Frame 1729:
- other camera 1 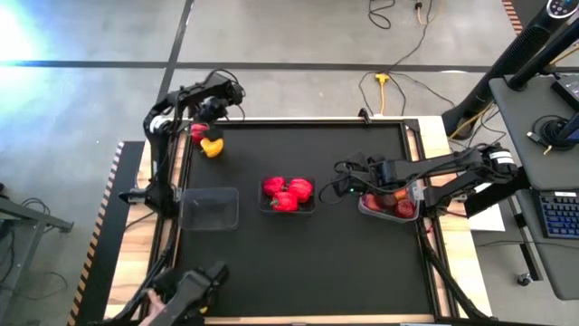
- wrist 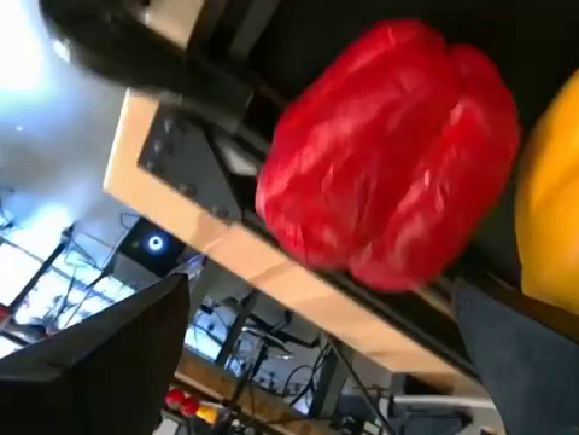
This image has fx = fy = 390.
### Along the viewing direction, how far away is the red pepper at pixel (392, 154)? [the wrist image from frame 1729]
0.101 m

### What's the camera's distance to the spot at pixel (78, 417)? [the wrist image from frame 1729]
0.058 m

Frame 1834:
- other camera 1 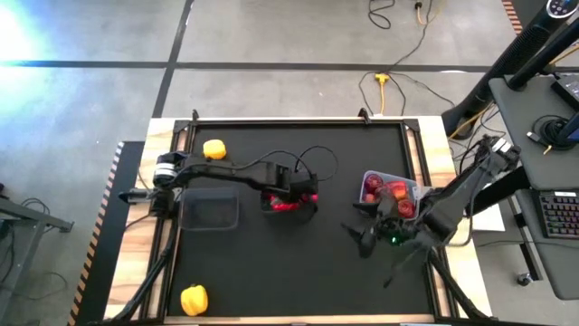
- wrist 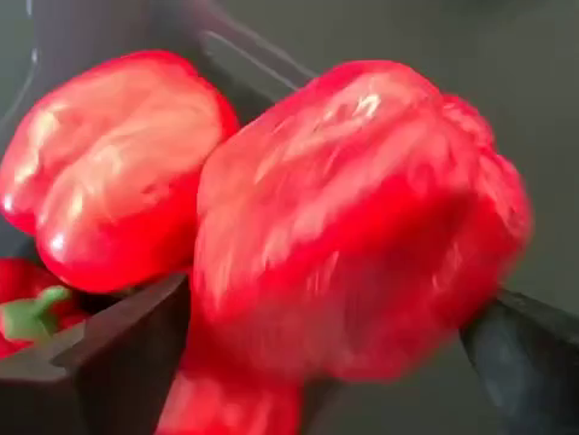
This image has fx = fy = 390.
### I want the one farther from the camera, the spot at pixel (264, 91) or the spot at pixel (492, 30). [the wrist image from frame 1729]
The spot at pixel (264, 91)

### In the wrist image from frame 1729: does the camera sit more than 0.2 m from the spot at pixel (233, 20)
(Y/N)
N

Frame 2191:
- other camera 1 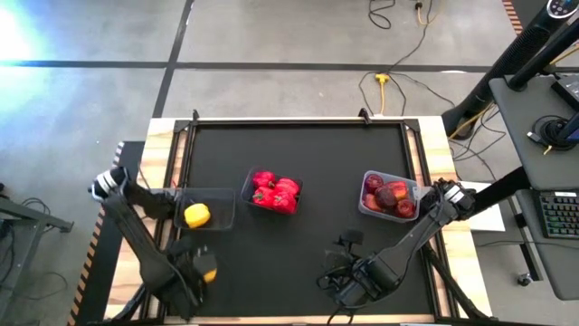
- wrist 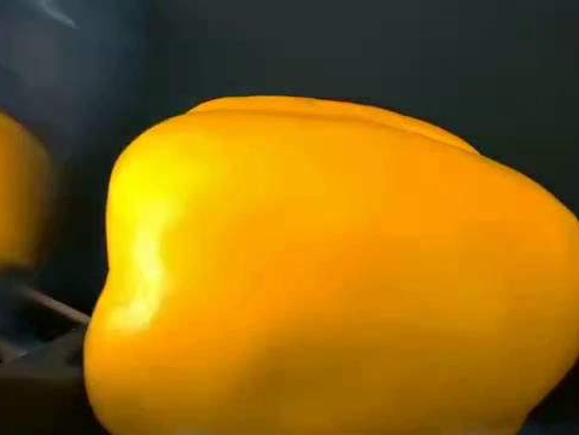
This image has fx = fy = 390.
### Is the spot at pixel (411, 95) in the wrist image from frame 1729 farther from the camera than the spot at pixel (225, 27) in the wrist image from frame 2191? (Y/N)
N

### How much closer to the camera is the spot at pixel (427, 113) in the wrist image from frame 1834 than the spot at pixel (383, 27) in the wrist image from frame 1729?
0.031 m

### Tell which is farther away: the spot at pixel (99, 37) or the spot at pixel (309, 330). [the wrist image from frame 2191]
The spot at pixel (99, 37)

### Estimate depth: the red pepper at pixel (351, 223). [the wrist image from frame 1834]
0.074 m

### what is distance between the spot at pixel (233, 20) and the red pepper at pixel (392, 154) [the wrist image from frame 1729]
0.065 m

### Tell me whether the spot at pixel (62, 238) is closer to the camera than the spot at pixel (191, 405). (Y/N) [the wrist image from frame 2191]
N

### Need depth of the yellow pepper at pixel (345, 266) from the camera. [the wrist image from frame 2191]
0.051 m

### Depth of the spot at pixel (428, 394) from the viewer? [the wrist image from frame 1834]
0.212 m

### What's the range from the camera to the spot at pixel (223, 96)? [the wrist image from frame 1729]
0.131 m

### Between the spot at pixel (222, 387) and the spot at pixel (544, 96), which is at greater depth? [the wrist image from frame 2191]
The spot at pixel (544, 96)

